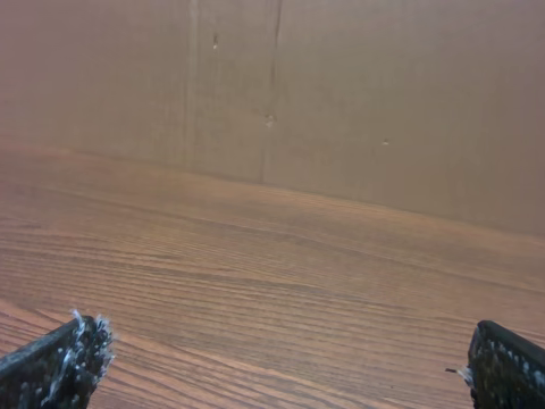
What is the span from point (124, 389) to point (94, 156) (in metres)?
0.539

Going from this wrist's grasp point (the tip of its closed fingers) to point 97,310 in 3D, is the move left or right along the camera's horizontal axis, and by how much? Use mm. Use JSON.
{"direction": "left", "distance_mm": 169}

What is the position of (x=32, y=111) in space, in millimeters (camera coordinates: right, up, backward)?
(-461, 178, -728)

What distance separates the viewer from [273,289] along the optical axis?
0.401 m

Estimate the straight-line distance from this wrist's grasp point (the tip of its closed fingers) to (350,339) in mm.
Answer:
274

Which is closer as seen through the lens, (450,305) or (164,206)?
(450,305)

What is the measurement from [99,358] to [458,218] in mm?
618

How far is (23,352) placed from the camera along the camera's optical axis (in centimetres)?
7.4

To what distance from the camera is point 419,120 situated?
0.559m

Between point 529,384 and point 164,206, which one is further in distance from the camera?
point 164,206

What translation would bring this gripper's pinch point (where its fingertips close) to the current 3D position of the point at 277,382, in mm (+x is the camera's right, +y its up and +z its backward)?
(0, -109, -202)

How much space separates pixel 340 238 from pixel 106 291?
29.7 centimetres

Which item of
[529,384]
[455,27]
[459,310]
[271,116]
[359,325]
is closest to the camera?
[529,384]

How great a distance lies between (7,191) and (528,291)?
72.2 centimetres

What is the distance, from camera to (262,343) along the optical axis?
33.2cm

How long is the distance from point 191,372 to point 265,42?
0.479 m

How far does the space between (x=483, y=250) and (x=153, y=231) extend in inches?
18.08

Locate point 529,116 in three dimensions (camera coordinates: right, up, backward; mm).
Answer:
(379, 130, -518)

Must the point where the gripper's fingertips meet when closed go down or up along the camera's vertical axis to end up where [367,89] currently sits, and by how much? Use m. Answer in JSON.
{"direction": "up", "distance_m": 0.213}

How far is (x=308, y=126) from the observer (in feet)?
1.990

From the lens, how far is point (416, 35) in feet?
1.701

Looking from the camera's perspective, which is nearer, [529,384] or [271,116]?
[529,384]

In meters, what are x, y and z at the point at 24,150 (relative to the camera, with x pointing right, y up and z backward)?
(-0.465, 0.101, -0.712)

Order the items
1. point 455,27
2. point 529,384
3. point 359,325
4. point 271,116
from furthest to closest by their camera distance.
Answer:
point 271,116 > point 455,27 > point 359,325 > point 529,384

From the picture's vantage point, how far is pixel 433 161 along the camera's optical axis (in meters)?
0.576

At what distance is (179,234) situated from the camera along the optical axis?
48.6 centimetres

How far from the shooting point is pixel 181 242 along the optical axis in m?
0.469
